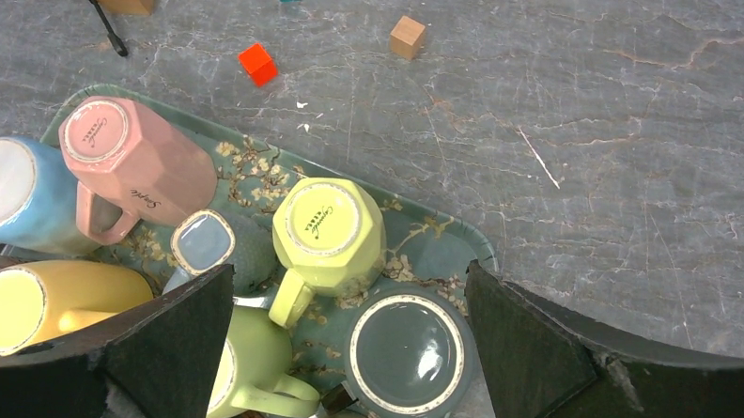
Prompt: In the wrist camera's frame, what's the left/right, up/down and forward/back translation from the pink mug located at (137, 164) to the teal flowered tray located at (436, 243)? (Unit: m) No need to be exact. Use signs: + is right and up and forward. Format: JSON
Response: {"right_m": 0.23, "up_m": -0.06, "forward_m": 0.07}

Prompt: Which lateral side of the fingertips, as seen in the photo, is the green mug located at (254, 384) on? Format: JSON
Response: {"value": "left"}

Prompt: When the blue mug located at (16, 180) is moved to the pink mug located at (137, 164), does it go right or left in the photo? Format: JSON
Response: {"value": "right"}

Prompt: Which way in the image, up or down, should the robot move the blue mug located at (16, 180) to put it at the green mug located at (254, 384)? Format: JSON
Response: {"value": "down"}

